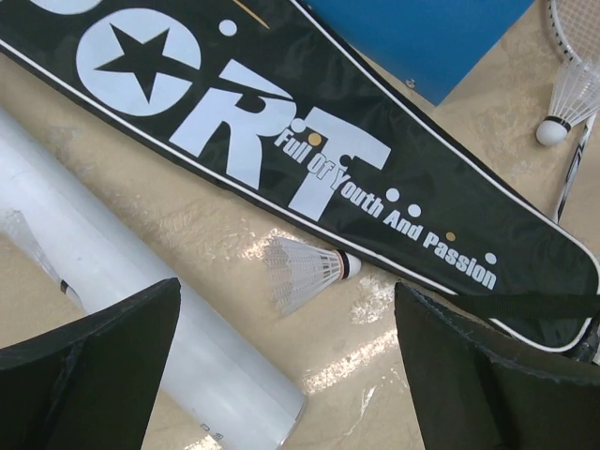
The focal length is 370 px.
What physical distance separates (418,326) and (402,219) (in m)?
0.217

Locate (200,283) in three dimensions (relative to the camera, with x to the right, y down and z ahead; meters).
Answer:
(-0.091, 0.048, 0.313)

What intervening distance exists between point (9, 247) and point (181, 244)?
5.47 inches

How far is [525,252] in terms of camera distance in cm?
31.6

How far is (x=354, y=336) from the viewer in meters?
0.321

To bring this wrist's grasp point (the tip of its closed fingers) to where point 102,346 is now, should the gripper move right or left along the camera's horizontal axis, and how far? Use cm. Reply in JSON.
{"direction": "left", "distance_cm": 4.2}

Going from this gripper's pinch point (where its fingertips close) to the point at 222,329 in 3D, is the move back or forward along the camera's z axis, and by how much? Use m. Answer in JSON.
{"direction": "forward", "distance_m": 0.112}

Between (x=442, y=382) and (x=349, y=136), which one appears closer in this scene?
(x=442, y=382)

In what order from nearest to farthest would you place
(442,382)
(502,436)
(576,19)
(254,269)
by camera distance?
(502,436)
(442,382)
(254,269)
(576,19)

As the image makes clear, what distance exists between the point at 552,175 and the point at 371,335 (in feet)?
0.826

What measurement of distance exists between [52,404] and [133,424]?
0.041 metres

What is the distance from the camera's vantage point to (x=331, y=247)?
32.8 centimetres

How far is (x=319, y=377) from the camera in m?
0.311

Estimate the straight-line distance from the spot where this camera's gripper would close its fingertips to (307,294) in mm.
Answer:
139

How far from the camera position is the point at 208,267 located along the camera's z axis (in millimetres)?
316

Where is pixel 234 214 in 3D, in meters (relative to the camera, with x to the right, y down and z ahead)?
(-0.064, -0.012, 0.327)

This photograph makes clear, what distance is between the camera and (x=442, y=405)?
0.096m

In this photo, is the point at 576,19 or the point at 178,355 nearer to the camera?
the point at 178,355

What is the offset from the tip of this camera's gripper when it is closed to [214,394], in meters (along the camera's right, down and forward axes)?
(-0.053, 0.086, 0.093)

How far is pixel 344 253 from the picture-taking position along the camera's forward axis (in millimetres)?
308

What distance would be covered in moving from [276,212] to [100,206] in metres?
0.133

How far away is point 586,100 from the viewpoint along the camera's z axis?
35.0 centimetres

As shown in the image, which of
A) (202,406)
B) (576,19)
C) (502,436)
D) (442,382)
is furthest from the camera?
(576,19)

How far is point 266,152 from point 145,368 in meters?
0.234

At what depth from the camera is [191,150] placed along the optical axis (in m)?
0.309

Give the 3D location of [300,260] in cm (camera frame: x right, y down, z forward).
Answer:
(-0.4, 2.4, 27.5)

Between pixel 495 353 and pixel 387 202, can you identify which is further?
pixel 387 202
